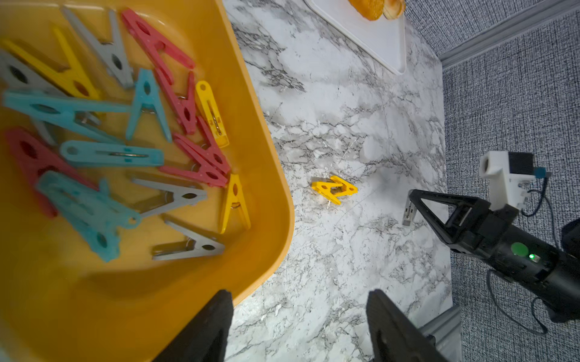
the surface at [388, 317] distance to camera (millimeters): 74
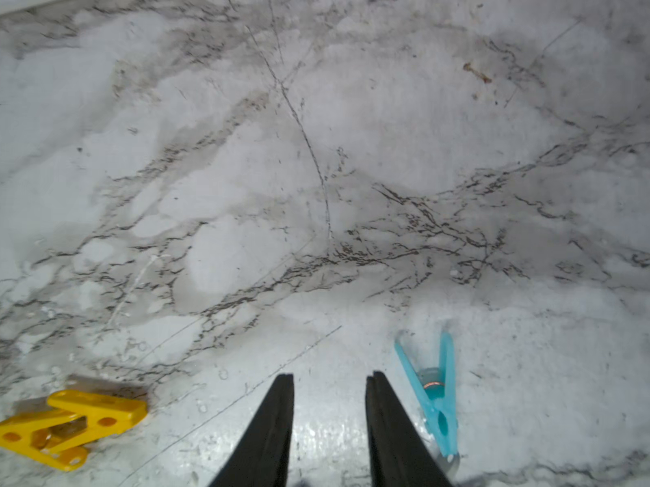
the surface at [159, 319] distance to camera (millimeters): 169
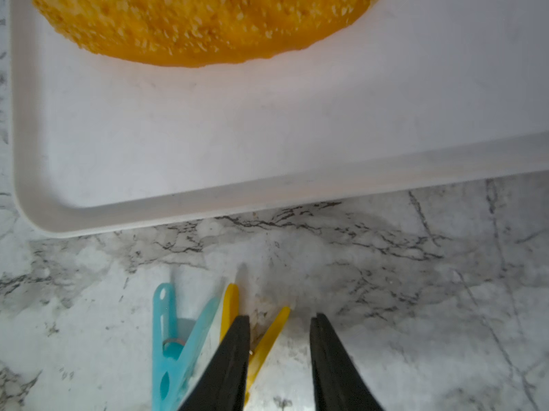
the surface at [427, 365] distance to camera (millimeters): 97
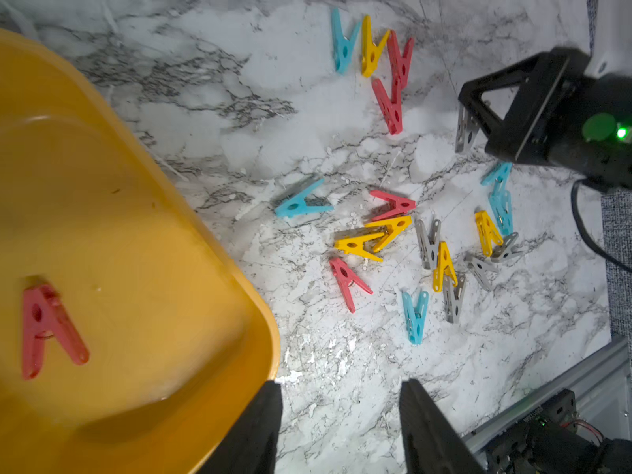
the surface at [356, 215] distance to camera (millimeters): 268
